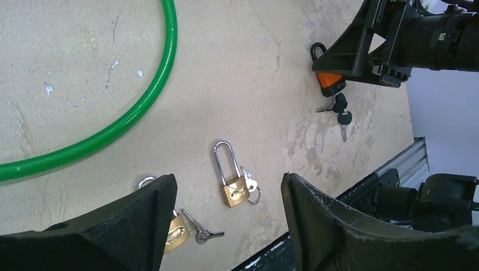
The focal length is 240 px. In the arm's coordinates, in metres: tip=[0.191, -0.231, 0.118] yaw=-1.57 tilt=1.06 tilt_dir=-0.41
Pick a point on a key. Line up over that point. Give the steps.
Key: pixel (344, 117)
Going straight down, the gripper lands at: (168, 171)
Gap right in the image ≈ 0.294 m
Gap up in the image ≈ 0.087 m
Image right, in the arm's axes = (cos(yaw), sin(yaw)) = (cos(-1.57), sin(-1.57)) = (0.001, -1.000)
Image up, in the arm's axes = (-sin(yaw), cos(yaw)) = (1.000, 0.001)
Move = gap right × image right + gap up × image up = 0.294 × (0.001, -1.000) + 0.087 × (1.000, 0.001) = (0.087, -0.294) m
New position = tip + move = (0.191, -0.231) + (0.087, -0.294) = (0.278, -0.525) m
Distance to move = √(0.087² + (-0.294)²) = 0.307 m
Lined up before the move (within 0.02 m)? 0.307 ≥ 0.02, so no
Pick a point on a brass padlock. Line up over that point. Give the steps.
Brass padlock: pixel (235, 192)
Going straight down, the gripper lands at: (168, 171)
Gap right in the image ≈ 0.076 m
Gap up in the image ≈ -0.024 m
Image right, in the arm's axes = (cos(yaw), sin(yaw)) = (cos(-1.57), sin(-1.57)) = (0.001, -1.000)
Image up, in the arm's axes = (-sin(yaw), cos(yaw)) = (1.000, 0.001)
Move = gap right × image right + gap up × image up = 0.076 × (0.001, -1.000) + (-0.024) × (1.000, 0.001) = (-0.024, -0.076) m
New position = tip + move = (0.191, -0.231) + (-0.024, -0.076) = (0.167, -0.307) m
Distance to move = √((-0.024)² + (-0.076)²) = 0.080 m
Lined up before the move (within 0.02 m)? 0.080 ≥ 0.02, so no
